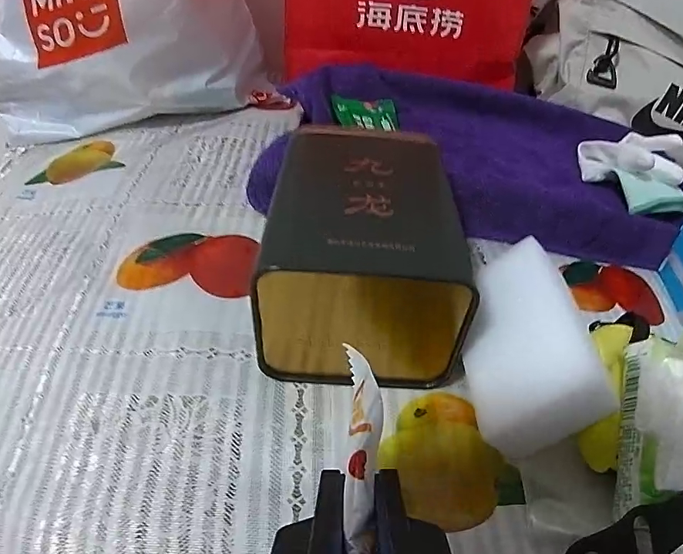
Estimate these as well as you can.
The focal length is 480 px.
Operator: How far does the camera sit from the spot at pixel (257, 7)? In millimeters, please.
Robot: Approximately 421 millimeters.
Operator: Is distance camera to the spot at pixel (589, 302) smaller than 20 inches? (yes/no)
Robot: Yes.
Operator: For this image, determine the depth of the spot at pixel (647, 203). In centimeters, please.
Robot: Approximately 32 centimeters.
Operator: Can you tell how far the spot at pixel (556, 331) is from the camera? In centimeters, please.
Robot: Approximately 16 centimeters.
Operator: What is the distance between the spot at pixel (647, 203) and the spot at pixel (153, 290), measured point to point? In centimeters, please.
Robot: Approximately 36 centimeters.
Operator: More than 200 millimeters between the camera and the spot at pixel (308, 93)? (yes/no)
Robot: Yes.
